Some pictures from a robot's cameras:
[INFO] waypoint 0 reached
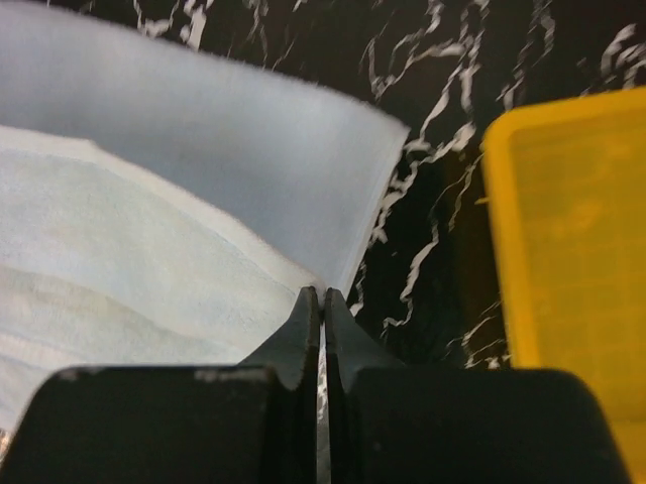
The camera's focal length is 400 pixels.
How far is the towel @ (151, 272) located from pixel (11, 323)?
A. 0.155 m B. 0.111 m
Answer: A
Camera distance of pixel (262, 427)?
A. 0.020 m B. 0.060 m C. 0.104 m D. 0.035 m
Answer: D
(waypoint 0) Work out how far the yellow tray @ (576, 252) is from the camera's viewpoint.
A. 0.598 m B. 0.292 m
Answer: B
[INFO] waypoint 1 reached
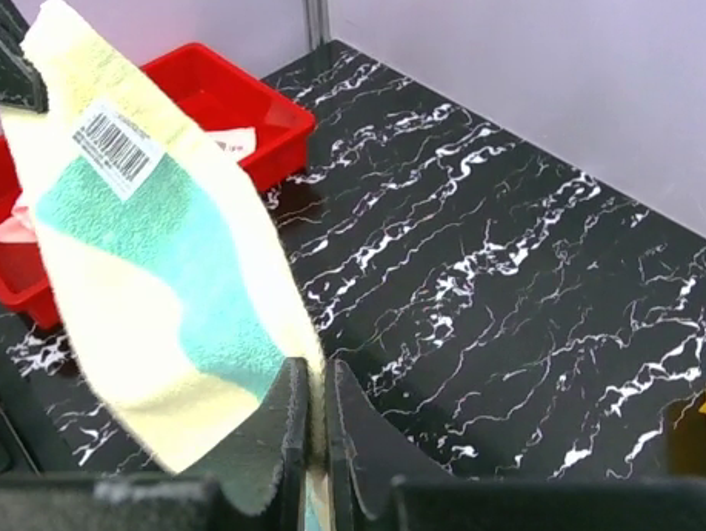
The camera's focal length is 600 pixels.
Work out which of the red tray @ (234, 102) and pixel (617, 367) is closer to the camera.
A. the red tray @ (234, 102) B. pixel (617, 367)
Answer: B
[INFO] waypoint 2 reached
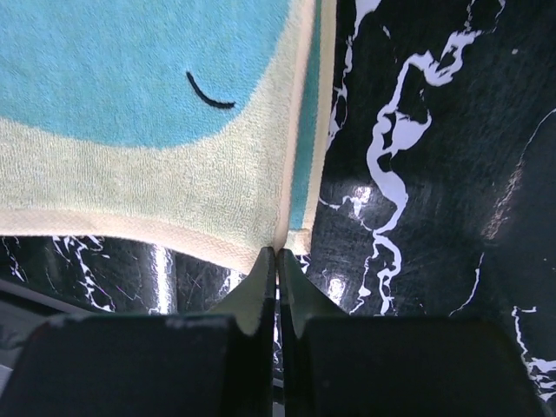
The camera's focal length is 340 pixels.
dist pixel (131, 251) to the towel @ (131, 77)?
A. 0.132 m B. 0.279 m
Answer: A
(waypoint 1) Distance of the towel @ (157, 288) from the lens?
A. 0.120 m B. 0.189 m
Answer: B
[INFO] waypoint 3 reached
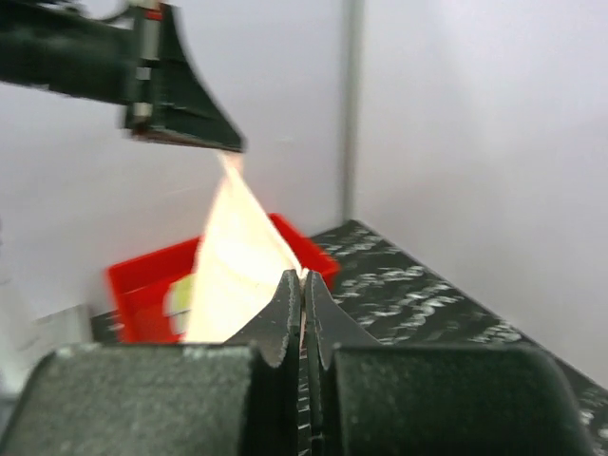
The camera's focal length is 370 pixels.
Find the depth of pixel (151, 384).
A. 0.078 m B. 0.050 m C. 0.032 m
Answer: C
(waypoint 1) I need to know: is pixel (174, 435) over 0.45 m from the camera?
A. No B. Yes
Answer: A
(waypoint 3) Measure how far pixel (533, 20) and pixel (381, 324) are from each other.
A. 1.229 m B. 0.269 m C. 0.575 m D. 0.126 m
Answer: C
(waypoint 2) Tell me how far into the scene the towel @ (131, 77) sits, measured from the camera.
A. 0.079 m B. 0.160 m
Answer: B
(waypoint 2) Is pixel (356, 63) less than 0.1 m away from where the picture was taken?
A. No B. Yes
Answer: A
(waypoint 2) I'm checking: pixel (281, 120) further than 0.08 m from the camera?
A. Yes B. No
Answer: A
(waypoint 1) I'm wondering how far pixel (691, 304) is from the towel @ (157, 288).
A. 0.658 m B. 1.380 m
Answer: A
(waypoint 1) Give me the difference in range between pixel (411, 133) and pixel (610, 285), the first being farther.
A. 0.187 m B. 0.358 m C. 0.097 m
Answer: A
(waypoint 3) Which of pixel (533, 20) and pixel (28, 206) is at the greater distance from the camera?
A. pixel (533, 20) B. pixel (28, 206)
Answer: B
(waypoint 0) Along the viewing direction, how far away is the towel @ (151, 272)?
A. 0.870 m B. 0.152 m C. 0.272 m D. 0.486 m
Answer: C
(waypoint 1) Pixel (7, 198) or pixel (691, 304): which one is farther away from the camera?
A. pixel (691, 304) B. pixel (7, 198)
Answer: B
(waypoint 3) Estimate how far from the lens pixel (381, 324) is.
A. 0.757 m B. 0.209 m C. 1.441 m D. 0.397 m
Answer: A
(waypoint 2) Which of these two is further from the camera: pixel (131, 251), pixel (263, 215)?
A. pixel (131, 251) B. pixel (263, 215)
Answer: A
